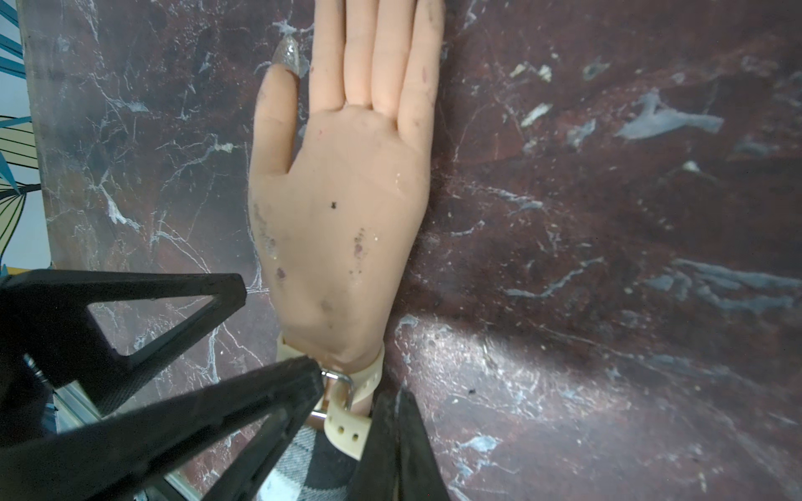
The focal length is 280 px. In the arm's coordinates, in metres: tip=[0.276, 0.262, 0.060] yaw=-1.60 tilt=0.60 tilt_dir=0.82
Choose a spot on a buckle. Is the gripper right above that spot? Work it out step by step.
Buckle: pixel (341, 378)
Where the gripper would land: (442, 348)
Offset right in the image ≈ -0.029 m
Offset up in the image ≈ -0.002 m
Image right, in the arm's axes = (cos(yaw), sin(yaw)) = (cos(-1.60), sin(-1.60)) = (-0.029, -1.000)
Image up, in the arm's axes = (-sin(yaw), cos(yaw)) = (1.000, -0.029)
Move = offset right × image right + offset up × image up = -0.029 × (-0.029, -1.000) + (-0.002) × (1.000, -0.029) = (-0.001, 0.029) m
New position = tip + move = (0.276, 0.262) + (-0.001, 0.029) = (0.275, 0.291) m
Distance to move = √((-0.001)² + 0.029²) = 0.029 m
Lined up (within 0.02 m)? 0.029 ≥ 0.02, so no
